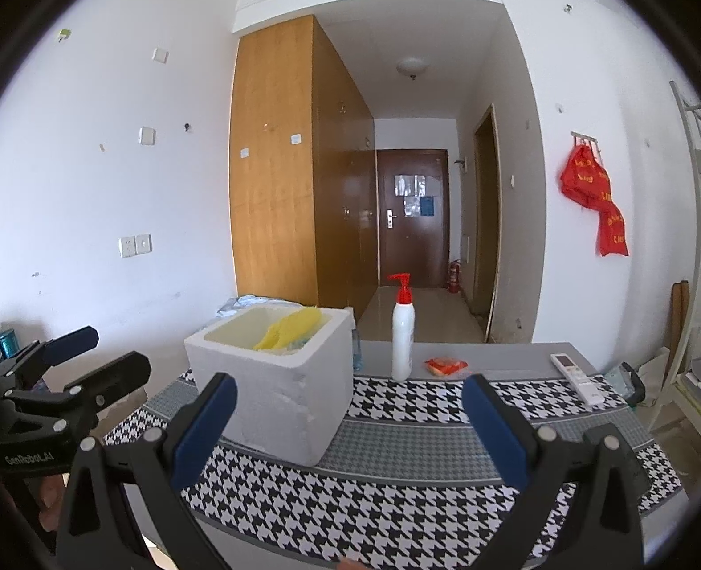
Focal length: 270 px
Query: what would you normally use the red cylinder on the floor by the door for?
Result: it looks like a fire extinguisher, which is used to put out small fires.
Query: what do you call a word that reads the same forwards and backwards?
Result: a palindrome
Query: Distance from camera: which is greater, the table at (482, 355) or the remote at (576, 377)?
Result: The table.
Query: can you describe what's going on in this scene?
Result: a gripper is held over a table with a black and white patterned cloth in a white-walled room. on the table there are a white foam box, a pump bottle, a red packet and a remote. behind it, a hallway runs past tall wooden cabinets to a dark brown door.
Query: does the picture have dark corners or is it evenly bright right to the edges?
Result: the corners are dark, while the rest of the room is fairly bright.
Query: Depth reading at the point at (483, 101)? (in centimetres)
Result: Roughly 185.9 cm.
